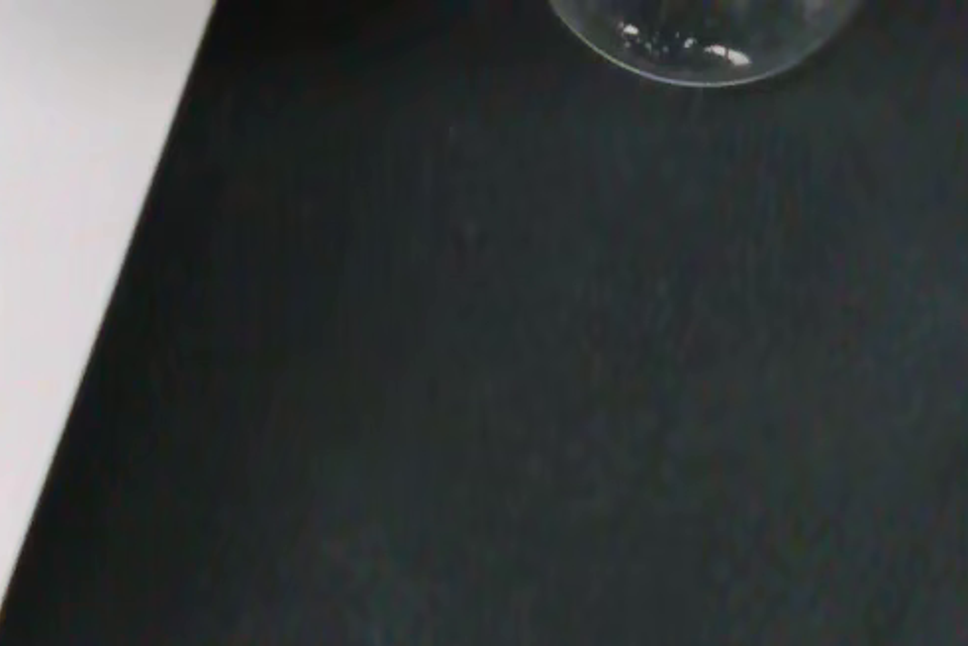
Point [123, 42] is 3.0 cm above the table.
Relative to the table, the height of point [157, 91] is 1.8 cm.
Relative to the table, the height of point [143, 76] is 2.3 cm.
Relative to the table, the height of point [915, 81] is 0.0 cm.
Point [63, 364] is 1.7 cm above the table.
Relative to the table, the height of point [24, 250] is 3.4 cm.
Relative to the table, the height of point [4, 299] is 3.5 cm.
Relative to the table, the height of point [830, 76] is 0.0 cm.
